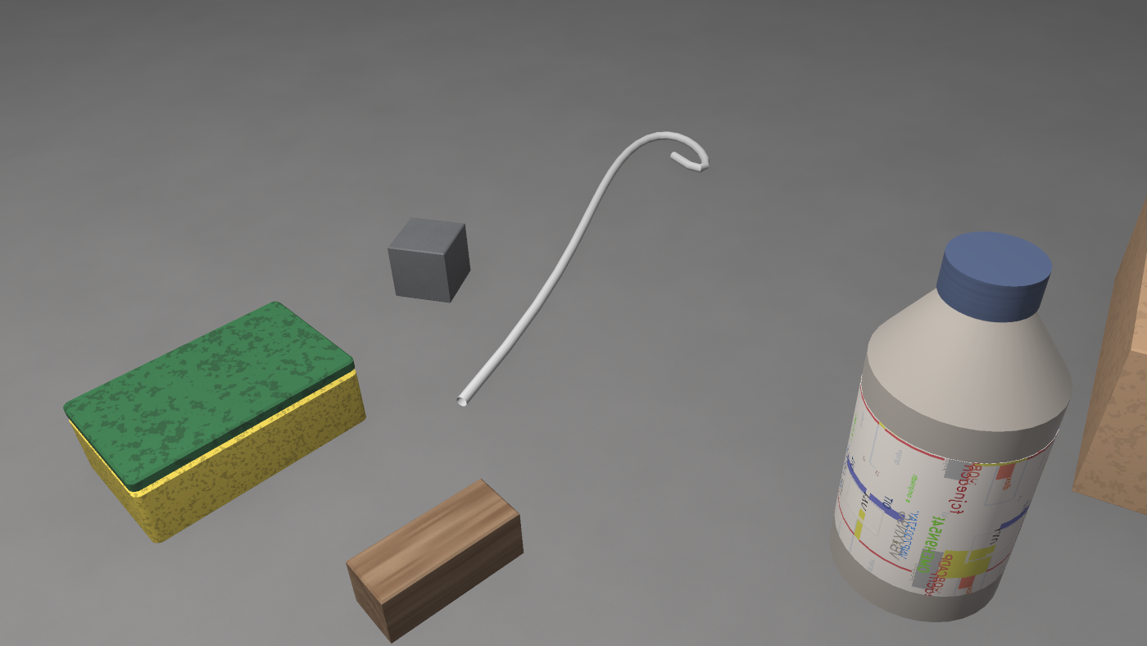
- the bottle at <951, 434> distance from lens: 0.285 m
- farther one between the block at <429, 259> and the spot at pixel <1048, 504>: The block at <429, 259>
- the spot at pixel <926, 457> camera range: 0.295 m
